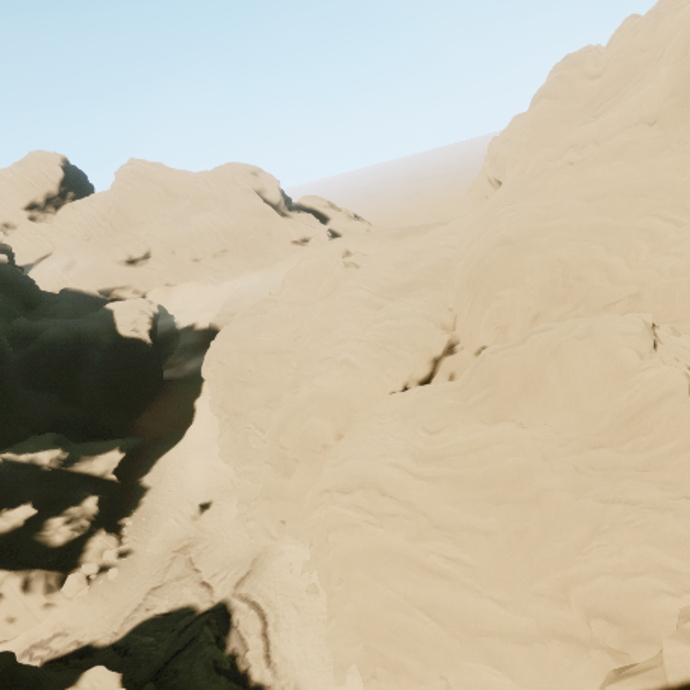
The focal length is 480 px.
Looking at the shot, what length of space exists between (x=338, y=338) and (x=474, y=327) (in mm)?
9724

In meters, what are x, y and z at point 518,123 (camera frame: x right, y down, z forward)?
(14.46, -18.26, 39.80)

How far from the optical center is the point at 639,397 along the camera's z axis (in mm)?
15460

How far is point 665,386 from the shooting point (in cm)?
1475

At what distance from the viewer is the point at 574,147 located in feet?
88.4

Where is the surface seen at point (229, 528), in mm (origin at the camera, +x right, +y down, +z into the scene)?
(-8727, 14139, 37244)

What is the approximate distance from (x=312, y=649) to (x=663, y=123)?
32932 mm

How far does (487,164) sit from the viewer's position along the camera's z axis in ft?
132

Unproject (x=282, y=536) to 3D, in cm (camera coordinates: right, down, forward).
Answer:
(-435, 1366, 3433)

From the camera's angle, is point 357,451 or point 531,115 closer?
point 357,451

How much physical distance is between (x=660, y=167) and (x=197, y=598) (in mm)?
36913

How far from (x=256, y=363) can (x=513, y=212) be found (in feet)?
81.8

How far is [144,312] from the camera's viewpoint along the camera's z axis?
62331 millimetres

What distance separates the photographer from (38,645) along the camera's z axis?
3209cm

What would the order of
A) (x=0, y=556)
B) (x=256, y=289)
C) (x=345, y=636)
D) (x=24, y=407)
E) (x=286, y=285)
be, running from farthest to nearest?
(x=256, y=289), (x=24, y=407), (x=286, y=285), (x=0, y=556), (x=345, y=636)

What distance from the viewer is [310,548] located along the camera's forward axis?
3133 centimetres

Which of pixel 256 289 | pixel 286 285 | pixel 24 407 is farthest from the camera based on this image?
pixel 256 289

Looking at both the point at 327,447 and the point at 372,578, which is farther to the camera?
the point at 327,447

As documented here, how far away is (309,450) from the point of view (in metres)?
30.5

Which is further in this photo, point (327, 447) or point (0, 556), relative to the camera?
point (0, 556)

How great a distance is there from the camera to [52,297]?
72.6 meters

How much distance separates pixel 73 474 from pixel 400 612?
3655cm

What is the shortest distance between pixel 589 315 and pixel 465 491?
37.2 feet
